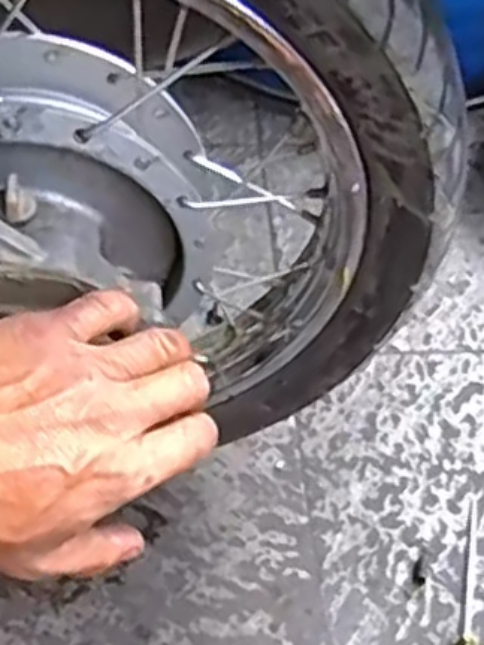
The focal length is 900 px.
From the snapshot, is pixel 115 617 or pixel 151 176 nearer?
pixel 151 176

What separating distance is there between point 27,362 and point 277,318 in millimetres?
275

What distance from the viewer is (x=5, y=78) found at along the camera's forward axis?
1.565 ft

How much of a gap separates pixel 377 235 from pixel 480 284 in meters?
0.409

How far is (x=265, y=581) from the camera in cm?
67.6

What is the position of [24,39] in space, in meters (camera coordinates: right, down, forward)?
(-0.108, -0.139, 0.468)

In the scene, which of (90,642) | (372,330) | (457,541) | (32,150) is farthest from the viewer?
(457,541)

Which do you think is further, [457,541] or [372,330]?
[457,541]

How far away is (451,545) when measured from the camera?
703mm

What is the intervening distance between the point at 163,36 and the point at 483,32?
0.647 m

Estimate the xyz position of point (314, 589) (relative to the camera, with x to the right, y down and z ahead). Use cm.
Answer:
(5.6, 20.6, 67.3)

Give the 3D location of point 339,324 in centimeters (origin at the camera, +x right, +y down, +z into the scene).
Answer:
(6.3, 0.3, 58.0)

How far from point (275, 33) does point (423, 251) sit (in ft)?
0.521

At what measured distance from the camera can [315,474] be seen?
29.32 inches

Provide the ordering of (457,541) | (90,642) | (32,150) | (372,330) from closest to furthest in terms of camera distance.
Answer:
1. (32,150)
2. (372,330)
3. (90,642)
4. (457,541)

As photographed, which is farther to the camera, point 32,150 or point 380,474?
point 380,474

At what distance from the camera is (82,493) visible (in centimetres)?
34.8

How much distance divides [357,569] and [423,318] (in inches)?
10.77

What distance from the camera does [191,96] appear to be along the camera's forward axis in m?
1.055

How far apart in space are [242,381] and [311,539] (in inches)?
6.38

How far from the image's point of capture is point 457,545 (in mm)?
702

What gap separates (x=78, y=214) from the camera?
48.9 cm

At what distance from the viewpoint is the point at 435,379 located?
2.670ft
